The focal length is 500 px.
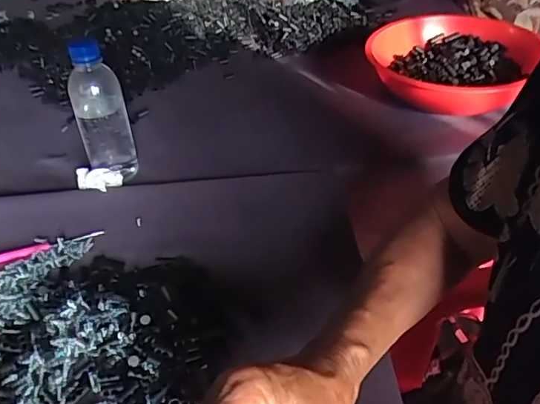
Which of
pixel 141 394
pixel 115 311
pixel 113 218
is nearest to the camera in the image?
pixel 141 394

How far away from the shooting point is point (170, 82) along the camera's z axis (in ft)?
2.731

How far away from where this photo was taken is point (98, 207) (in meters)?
0.570

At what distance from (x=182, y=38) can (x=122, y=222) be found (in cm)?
45.3

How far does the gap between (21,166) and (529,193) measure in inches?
24.24

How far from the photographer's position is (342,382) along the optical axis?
0.924 ft

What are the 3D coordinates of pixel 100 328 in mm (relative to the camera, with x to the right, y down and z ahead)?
(-149, 111, 440)

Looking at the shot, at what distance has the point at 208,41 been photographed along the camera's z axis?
0.903m

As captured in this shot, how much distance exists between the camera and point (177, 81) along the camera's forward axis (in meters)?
0.837

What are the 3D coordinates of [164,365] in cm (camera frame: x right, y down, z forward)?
(-8.4, 13.0, 39.9)

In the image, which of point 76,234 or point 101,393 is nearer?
point 101,393

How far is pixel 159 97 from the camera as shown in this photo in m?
0.798

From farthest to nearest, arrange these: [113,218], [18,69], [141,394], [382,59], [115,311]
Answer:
1. [18,69]
2. [382,59]
3. [113,218]
4. [115,311]
5. [141,394]

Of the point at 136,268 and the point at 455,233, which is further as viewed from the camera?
the point at 136,268

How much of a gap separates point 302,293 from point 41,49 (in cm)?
75.3

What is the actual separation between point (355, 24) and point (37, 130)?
60.3cm

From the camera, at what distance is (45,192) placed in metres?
0.601

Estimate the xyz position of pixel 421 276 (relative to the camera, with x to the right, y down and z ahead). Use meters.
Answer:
(0.115, 0.056, 0.376)

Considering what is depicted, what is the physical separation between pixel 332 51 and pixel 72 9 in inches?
24.19

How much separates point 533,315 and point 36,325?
389mm

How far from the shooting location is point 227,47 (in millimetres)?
913

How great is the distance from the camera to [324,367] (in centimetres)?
28.8

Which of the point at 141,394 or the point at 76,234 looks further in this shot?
the point at 76,234
